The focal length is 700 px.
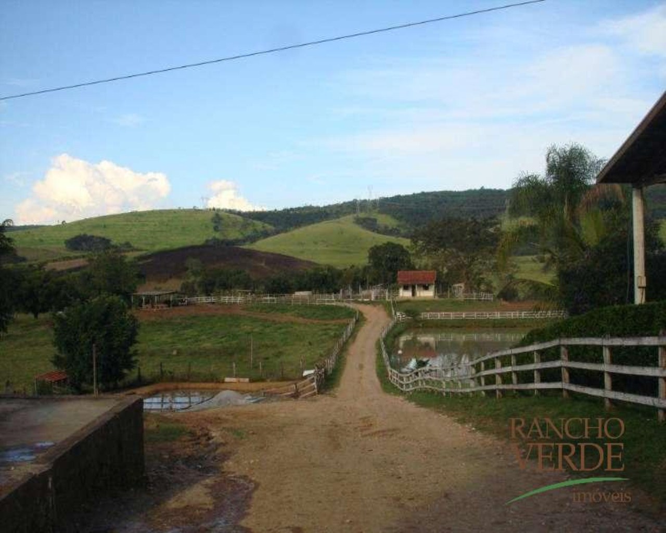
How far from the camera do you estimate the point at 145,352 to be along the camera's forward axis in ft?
183

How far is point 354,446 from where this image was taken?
1160 cm

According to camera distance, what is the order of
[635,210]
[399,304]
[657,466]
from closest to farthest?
[657,466], [635,210], [399,304]

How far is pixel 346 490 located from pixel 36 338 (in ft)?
214

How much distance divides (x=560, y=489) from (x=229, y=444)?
6762mm

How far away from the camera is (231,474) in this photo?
9.69m

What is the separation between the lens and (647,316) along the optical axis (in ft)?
30.9

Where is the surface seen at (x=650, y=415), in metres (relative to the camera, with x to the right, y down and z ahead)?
(4.02, 1.88, 8.91)

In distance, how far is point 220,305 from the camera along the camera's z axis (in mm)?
79375

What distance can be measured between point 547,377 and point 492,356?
7.63 ft

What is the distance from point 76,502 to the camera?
700cm

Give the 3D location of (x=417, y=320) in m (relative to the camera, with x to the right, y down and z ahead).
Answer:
(7.53, 4.79, 62.72)

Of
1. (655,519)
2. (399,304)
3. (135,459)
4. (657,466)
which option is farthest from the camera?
(399,304)

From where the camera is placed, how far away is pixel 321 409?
1941cm

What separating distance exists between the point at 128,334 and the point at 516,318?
33.7m

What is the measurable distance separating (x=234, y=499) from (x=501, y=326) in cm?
5397

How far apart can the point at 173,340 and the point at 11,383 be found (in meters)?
21.6

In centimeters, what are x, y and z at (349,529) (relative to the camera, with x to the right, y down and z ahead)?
(16, 246, 658)

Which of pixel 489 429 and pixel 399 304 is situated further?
pixel 399 304

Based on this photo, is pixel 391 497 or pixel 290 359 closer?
pixel 391 497

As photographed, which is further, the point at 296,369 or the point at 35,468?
the point at 296,369

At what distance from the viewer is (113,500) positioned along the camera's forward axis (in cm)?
786

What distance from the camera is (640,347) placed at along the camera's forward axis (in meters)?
9.75
